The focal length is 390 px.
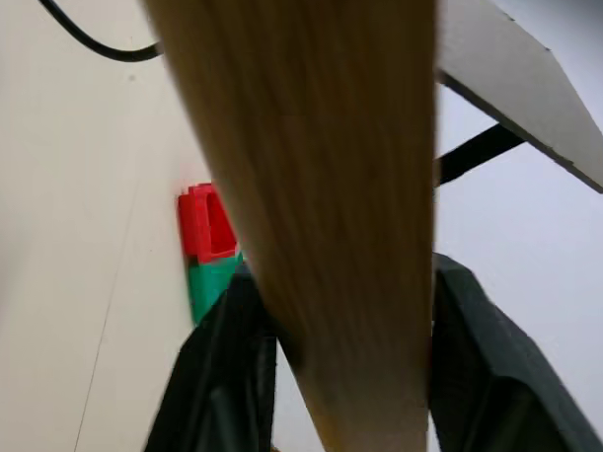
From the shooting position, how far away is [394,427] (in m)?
0.085

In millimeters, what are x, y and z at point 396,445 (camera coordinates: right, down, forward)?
(22, 51, 90)

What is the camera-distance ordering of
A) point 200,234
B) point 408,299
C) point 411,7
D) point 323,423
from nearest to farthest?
point 411,7
point 408,299
point 323,423
point 200,234

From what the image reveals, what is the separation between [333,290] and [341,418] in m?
0.039

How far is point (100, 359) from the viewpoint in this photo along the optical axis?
30.4cm

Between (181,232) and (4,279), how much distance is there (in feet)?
1.052

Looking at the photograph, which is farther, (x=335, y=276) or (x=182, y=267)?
(x=182, y=267)

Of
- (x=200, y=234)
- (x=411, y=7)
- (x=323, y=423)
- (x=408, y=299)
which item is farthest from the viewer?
(x=200, y=234)

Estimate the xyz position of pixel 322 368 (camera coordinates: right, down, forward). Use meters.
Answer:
(0.004, 0.027, 0.073)

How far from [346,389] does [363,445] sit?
0.98 inches

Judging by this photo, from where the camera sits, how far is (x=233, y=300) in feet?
0.231

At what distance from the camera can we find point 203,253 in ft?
1.708

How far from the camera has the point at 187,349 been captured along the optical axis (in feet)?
0.208

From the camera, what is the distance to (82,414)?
27.0 centimetres

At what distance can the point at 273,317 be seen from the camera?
0.223ft

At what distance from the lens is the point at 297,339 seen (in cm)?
6.8

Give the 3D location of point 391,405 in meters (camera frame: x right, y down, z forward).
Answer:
(0.018, 0.037, 0.079)

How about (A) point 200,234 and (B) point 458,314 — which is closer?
(B) point 458,314

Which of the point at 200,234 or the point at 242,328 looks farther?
the point at 200,234

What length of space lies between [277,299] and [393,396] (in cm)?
3.4

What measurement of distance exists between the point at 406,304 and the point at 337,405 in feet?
0.105

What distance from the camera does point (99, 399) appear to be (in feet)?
0.968

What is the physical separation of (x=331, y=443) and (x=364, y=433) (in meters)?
0.010
